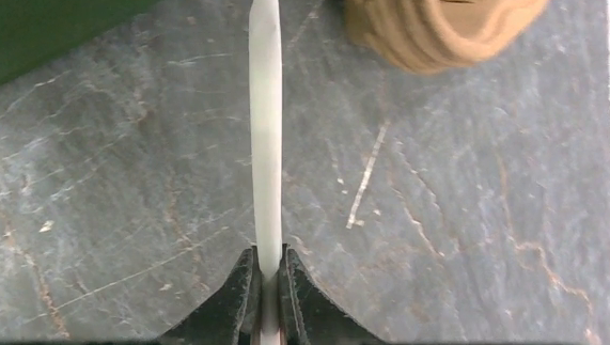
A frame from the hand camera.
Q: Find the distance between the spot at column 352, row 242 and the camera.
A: Roughly 26.9 centimeters from the viewpoint.
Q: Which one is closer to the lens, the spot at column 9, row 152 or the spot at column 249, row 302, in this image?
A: The spot at column 249, row 302 is closer to the camera.
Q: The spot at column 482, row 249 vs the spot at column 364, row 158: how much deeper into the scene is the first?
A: Something like 7.0 centimeters.
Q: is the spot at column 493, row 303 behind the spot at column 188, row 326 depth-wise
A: Yes.
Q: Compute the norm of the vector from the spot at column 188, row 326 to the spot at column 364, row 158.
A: Approximately 20.2 centimeters.
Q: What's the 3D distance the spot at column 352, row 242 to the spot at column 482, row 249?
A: That's roughly 12.8 centimeters.
